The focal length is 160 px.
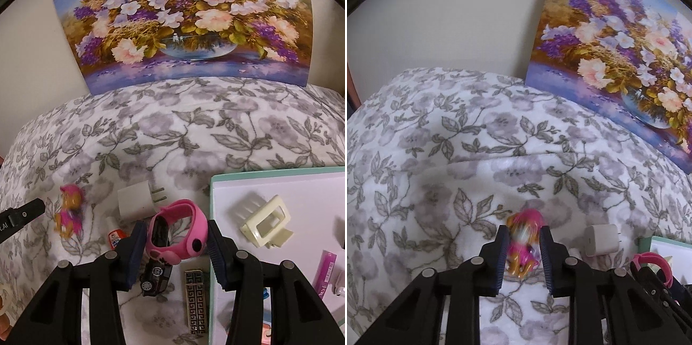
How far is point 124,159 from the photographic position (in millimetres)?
248

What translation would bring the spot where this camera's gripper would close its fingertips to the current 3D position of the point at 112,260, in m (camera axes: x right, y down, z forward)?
(-0.033, 0.000, -0.057)

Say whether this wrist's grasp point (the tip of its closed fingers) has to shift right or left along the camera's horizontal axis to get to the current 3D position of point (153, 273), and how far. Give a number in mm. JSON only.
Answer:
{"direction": "left", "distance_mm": 22}

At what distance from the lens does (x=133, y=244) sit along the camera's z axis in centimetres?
8.6

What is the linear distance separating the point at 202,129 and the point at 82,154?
21.2 centimetres

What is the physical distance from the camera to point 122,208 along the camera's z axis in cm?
18.2

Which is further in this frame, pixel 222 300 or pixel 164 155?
pixel 164 155

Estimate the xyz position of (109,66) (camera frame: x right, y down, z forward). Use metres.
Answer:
(-0.158, -0.270, 0.325)

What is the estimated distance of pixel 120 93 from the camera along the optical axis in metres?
0.359

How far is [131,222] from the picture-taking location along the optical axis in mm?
199

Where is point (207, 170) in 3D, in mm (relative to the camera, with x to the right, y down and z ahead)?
(46, -3, 212)

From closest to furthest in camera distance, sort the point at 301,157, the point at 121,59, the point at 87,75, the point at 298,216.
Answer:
the point at 298,216, the point at 301,157, the point at 121,59, the point at 87,75

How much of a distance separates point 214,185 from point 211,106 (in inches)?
6.32

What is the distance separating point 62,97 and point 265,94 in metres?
0.609

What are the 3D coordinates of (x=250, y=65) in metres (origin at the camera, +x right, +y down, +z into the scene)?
(0.175, -0.246, 0.282)

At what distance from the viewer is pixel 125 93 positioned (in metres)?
0.354

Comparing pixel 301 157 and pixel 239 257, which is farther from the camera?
pixel 301 157

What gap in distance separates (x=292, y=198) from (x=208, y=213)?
0.381ft

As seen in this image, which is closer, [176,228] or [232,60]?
[176,228]

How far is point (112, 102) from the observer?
0.348 metres

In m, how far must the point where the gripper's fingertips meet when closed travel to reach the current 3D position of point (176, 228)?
0.063

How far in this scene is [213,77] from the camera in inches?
12.70

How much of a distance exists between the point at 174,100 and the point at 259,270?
30.5 centimetres

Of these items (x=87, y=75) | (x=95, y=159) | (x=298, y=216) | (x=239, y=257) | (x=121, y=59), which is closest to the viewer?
(x=239, y=257)

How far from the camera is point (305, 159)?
0.191m

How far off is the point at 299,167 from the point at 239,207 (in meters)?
0.120

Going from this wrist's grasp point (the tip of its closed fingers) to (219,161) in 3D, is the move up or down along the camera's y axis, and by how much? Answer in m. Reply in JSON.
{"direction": "up", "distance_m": 0.059}
